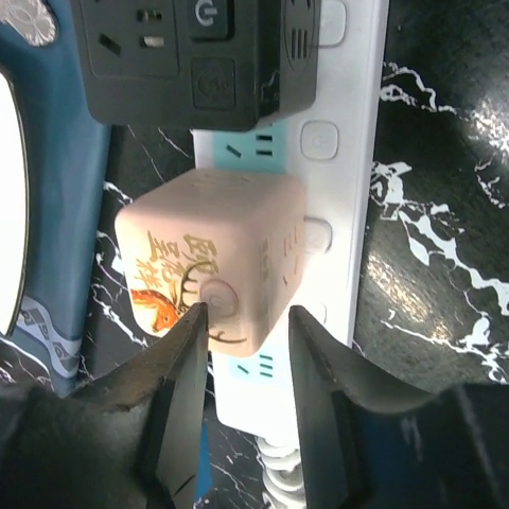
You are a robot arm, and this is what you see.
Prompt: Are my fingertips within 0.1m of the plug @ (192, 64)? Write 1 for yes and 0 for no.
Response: 1

